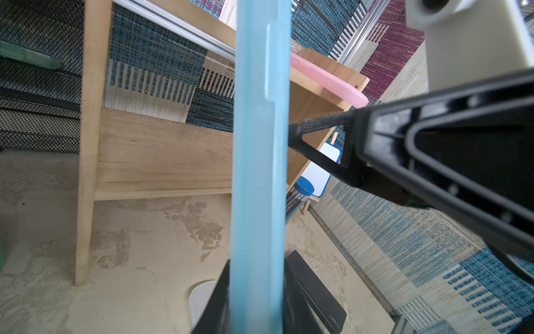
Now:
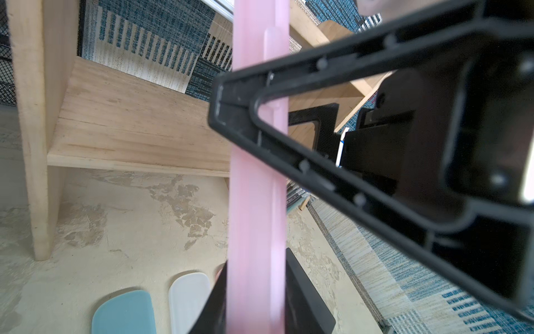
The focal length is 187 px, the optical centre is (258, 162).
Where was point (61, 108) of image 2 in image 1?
[97, 153]
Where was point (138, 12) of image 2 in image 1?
[142, 58]
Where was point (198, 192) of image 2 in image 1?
[207, 208]
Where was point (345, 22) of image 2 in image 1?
[322, 41]
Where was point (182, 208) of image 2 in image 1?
[194, 224]
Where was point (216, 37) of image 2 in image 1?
[210, 70]
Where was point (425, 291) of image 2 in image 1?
[427, 275]
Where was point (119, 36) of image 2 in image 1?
[127, 80]
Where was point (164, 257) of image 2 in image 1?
[183, 270]
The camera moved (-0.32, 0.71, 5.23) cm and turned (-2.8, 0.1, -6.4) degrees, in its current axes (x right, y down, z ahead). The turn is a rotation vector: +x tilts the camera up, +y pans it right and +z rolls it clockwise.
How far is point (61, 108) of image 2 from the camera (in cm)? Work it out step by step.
Match in image 1: (97, 153)
Lens distortion: small
Corrected for the turn = (97, 153) rotated by (2.8, -0.1, 6.4) degrees = (98, 126)
Parallax in x = 98 - 61 = 37 px
Pixels from centre = 98 - 258 = -160 px
Depth = (focal length * move right - pixels from centre * move ahead) / parallax = (187 * (-0.32) - (-160) * 5.23) / 37 = (-59.84 - (-836.8)) / 37 = 776.96 / 37 = 21.0 cm
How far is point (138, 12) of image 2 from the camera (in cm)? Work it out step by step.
Match in image 1: (142, 58)
Lens distortion: small, but non-square pixels can throw off triangulation
Estimated depth ≈ 40.2 cm
